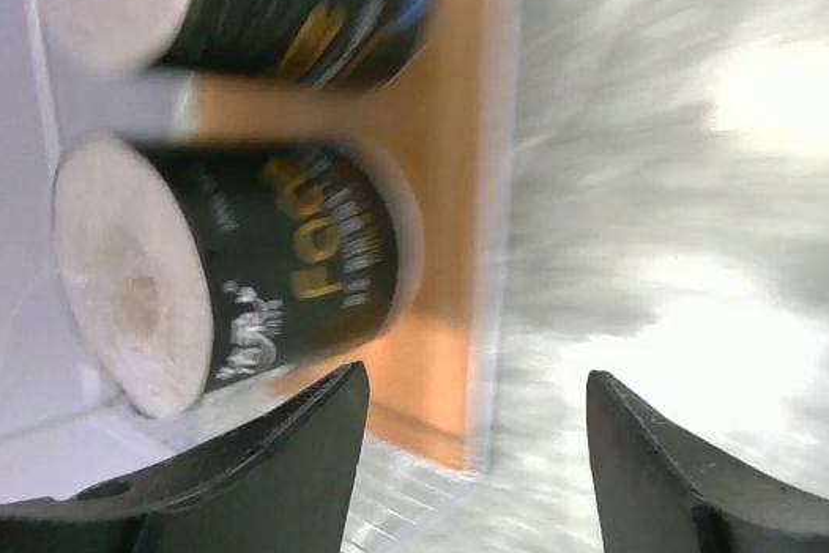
camera-to-dark paper towel roll at (219,268) distance: 191 mm
lateral correction for the dark paper towel roll at (219,268): Left
fingertip plane to the lowest wooden board at (440,118): 139 mm
lateral move to align with the lowest wooden board at (440,118): 20 mm left
